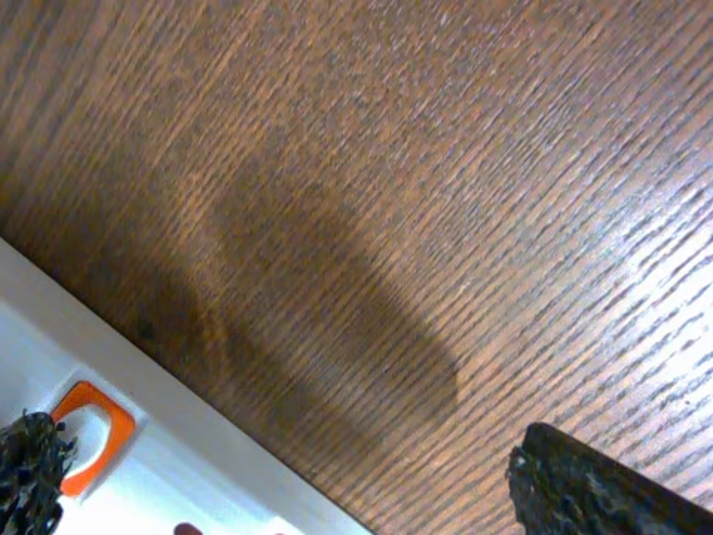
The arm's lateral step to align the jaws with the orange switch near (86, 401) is 4.3 centimeters left.
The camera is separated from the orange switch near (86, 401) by 10.0 centimeters.
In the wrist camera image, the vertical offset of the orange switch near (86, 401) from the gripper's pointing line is 0.3 centimeters up.
